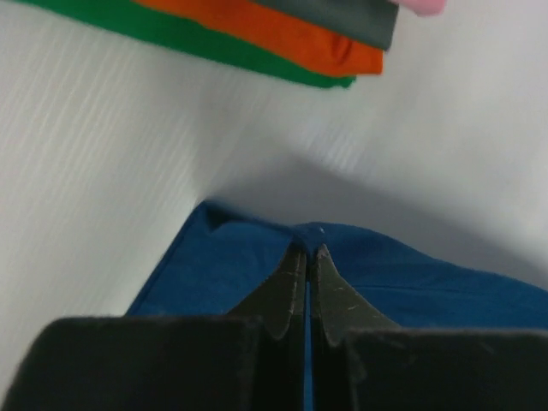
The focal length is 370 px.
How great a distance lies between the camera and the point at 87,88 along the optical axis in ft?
0.667

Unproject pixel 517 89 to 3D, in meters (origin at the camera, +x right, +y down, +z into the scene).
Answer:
(0.169, -0.081, 0.241)

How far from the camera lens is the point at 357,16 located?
15.6 centimetres

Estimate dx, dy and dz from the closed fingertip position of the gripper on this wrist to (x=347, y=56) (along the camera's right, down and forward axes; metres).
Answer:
(0.023, -0.093, 0.032)

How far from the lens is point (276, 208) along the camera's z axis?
0.249 meters

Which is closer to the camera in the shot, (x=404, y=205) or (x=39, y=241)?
(x=39, y=241)

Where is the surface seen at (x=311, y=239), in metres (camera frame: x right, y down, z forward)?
(0.026, 0.023, 0.254)

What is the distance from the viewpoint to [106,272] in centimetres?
24.8

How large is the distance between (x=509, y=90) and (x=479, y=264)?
0.469 ft

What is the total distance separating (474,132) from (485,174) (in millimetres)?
36

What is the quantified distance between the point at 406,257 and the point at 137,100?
8.41 inches

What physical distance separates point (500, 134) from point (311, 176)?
143mm

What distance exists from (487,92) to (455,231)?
0.107 metres

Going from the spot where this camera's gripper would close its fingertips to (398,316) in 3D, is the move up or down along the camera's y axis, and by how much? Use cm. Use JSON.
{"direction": "down", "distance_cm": 6.4}

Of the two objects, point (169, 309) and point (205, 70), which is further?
point (169, 309)

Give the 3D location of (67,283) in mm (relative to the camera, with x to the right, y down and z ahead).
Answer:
(-131, 50, 247)

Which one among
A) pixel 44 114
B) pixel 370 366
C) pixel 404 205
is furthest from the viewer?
pixel 404 205

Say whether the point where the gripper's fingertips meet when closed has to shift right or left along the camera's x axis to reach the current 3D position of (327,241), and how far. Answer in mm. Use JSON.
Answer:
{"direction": "right", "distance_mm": 24}

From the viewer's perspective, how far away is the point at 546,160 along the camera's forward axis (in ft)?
0.878

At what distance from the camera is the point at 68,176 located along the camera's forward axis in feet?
0.723

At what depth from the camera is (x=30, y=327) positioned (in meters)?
0.255

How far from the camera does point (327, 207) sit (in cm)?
25.4

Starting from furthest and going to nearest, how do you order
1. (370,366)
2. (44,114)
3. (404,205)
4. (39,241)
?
(404,205)
(39,241)
(44,114)
(370,366)

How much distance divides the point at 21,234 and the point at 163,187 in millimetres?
86

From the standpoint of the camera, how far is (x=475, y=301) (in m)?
0.288

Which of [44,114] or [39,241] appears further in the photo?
[39,241]

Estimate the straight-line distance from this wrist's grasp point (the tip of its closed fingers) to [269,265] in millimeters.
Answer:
99
